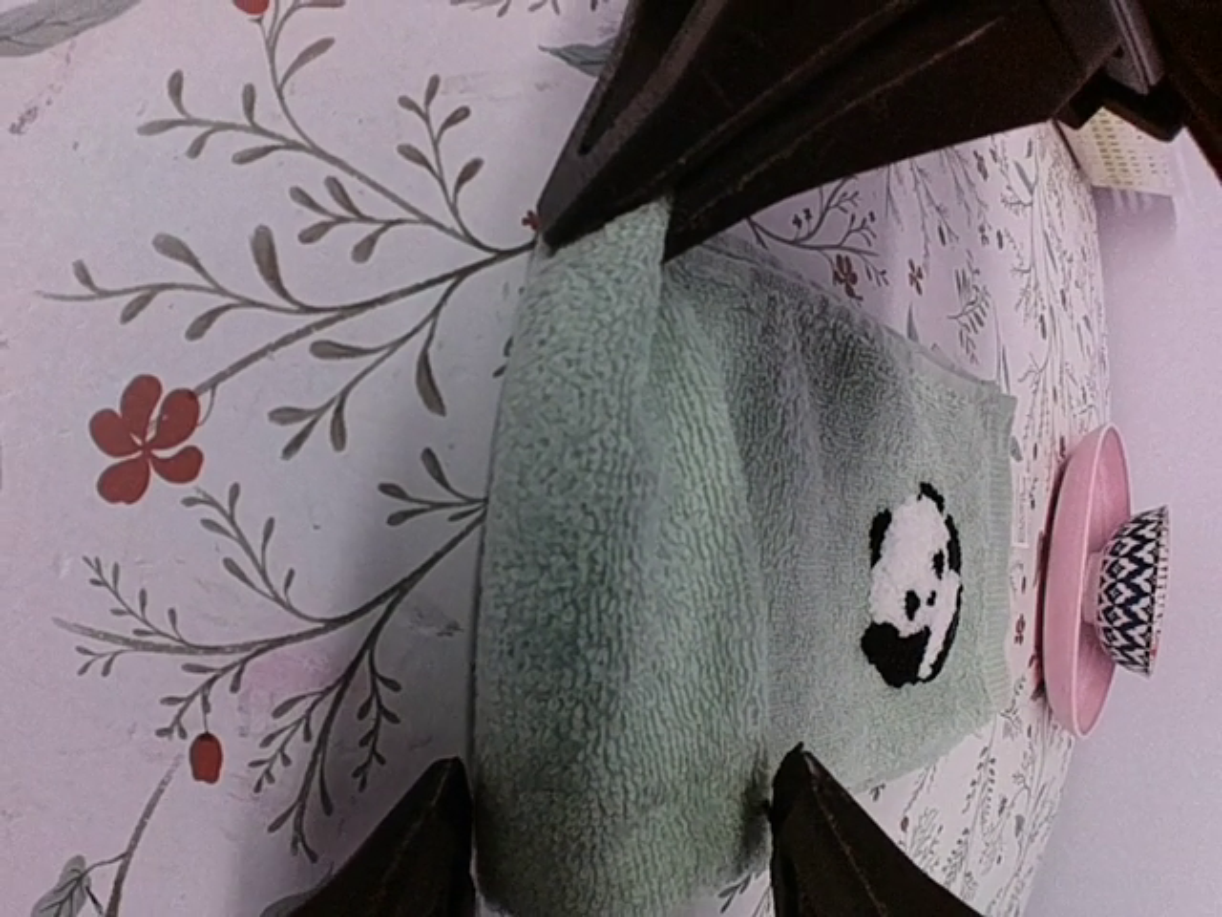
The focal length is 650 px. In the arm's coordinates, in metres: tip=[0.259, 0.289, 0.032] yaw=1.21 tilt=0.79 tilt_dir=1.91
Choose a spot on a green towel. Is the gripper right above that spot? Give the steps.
Green towel: pixel (669, 577)
Where the gripper would land: (622, 787)
Offset right in the picture: about 0.004 m
Offset up in the picture: about 0.036 m
Picture right, in the arm's axes = (cos(yaw), sin(yaw)) = (cos(1.21), sin(1.21)) = (0.353, 0.936)
Picture up, in the arm's axes = (-sin(yaw), cos(yaw)) = (-0.936, 0.353)
Move = offset right * picture right + offset up * picture up = 0.004 * (0.353, 0.936) + 0.036 * (-0.936, 0.353) = (-0.032, 0.016) m
Goal = tip + move = (0.259, 0.289) + (-0.032, 0.016) = (0.227, 0.305) m
Length of the move = sqrt((-0.032)^2 + 0.016^2) = 0.036 m
Lined up (within 0.02 m)? 0.036 >= 0.02, so no
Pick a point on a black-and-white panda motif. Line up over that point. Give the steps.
Black-and-white panda motif: pixel (913, 535)
Where the gripper would land: (622, 787)
Offset right in the picture: about 0.120 m
Offset up in the picture: about 0.029 m
Picture right, in the arm's axes = (cos(yaw), sin(yaw)) = (cos(1.21), sin(1.21)) = (0.353, 0.936)
Picture up, in the arm's axes = (-sin(yaw), cos(yaw)) = (-0.936, 0.353)
Move = offset right * picture right + offset up * picture up = 0.120 * (0.353, 0.936) + 0.029 * (-0.936, 0.353) = (0.015, 0.123) m
Goal = tip + move = (0.259, 0.289) + (0.015, 0.123) = (0.274, 0.412) m
Length of the move = sqrt(0.015^2 + 0.123^2) = 0.124 m
Lined up to begin with (within 0.02 m)? 0.124 >= 0.02, so no
